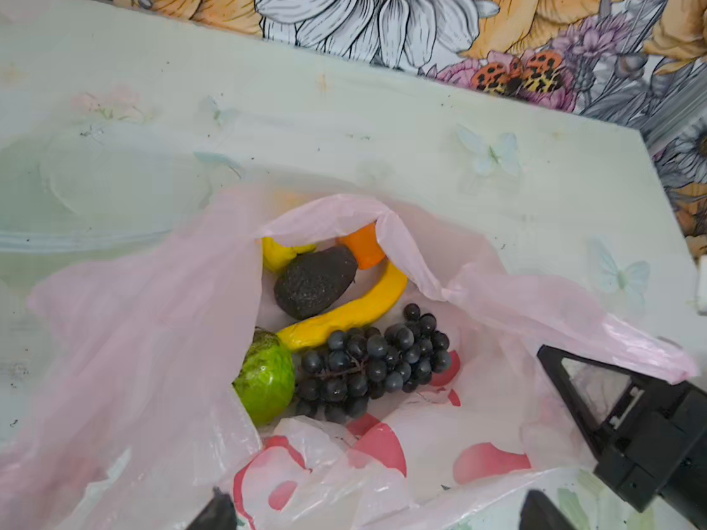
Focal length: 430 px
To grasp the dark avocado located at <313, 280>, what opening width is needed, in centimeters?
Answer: 5.3 cm.
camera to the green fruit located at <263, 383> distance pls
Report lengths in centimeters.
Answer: 32.2 cm.
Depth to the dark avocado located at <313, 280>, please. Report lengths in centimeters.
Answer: 39.3 cm.
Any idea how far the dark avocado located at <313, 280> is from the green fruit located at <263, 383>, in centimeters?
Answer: 10.5 cm.
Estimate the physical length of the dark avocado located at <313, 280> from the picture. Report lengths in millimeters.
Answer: 82 mm.
